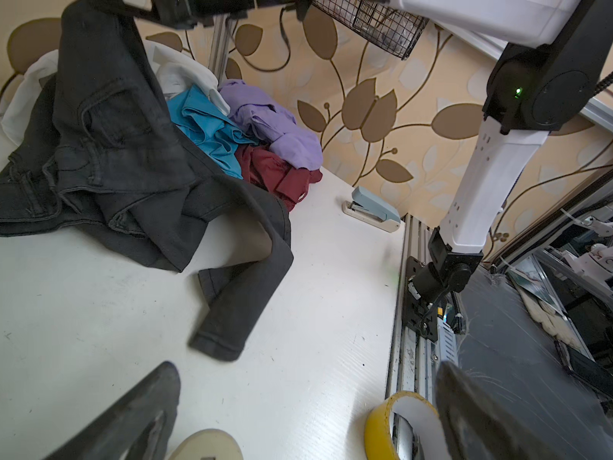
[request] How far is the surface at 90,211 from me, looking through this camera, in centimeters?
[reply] Looks like 32.4 centimeters.
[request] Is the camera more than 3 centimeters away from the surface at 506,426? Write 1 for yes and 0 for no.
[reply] 1
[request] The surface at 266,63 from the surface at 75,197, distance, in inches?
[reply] It comes to 24.3 inches.
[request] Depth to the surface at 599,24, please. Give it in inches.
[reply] I'd say 9.3 inches.
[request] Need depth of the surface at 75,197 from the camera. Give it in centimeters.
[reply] The surface at 75,197 sits about 31.3 centimeters away.
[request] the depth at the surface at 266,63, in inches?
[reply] That's 29.1 inches.
